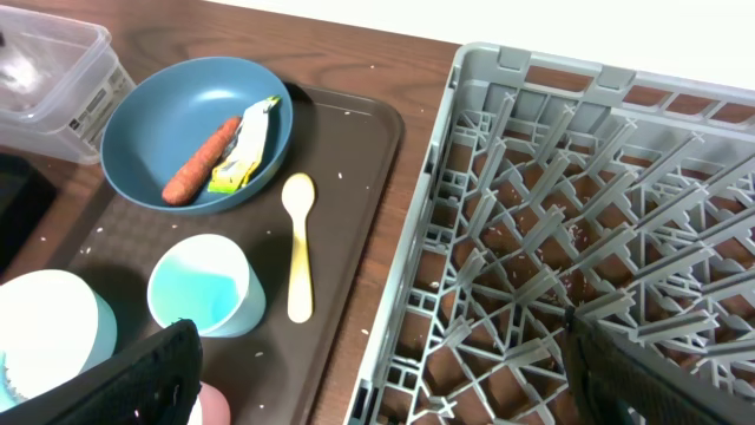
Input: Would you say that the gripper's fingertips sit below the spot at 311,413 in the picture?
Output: No.
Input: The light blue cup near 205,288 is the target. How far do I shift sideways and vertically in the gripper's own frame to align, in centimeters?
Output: Go 14 centimeters to the left and 12 centimeters down.
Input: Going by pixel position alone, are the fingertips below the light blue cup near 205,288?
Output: Yes.
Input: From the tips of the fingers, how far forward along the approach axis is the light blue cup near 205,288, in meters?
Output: 0.20 meters or so.
